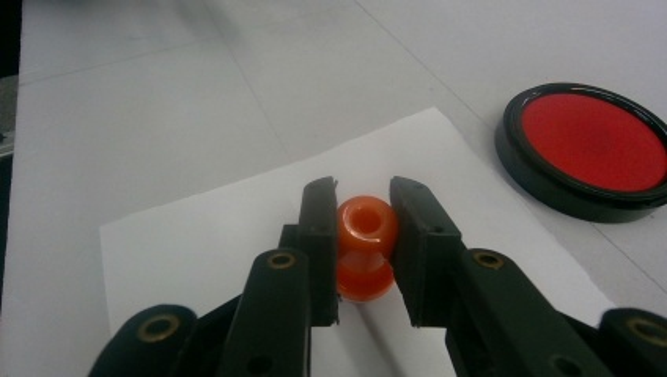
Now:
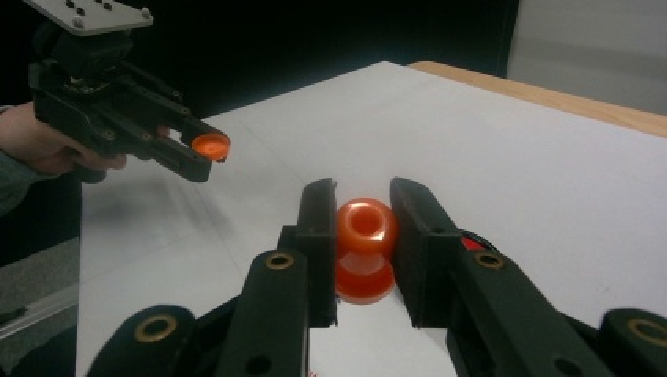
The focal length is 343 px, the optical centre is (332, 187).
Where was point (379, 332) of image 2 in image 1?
[470, 211]
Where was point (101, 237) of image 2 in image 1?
[50, 25]
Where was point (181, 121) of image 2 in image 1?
out of view
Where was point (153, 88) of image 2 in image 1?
out of view
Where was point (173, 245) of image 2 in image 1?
[159, 51]
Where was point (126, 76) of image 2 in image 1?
out of view
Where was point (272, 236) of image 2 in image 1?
[307, 60]
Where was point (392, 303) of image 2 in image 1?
[488, 175]
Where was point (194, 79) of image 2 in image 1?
out of view
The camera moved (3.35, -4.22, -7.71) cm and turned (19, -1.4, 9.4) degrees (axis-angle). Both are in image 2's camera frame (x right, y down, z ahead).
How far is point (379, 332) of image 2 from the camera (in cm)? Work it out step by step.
Match in image 1: (470, 211)
Lens distortion: small
Corrected for the turn = (470, 211) rotated by (-19, 1.4, -9.4) degrees = (502, 306)
Parallax in x = 502 - 379 = 123 px
Pixels from centre = 502 - 332 = 170 px
Depth = (focal length × move right - pixels from centre × move ahead) / parallax = (343 × 3.35 - 170 × (-7.71)) / 123 = (1149.05 - (-1310.7)) / 123 = 2459.75 / 123 = 20.0 cm
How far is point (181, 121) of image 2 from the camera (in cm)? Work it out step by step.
Match in image 1: out of view, so can't triangulate
Depth ≈ 27.3 cm
